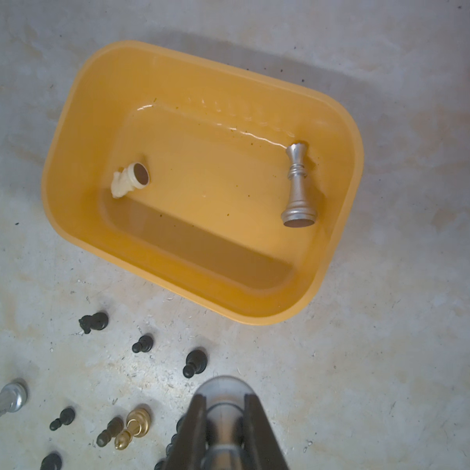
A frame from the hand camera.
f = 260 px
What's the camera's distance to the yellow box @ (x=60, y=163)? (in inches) ~9.1 in.
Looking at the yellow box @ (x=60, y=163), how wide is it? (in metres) ~0.169 m.
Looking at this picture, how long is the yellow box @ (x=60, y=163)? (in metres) ~0.244 m.
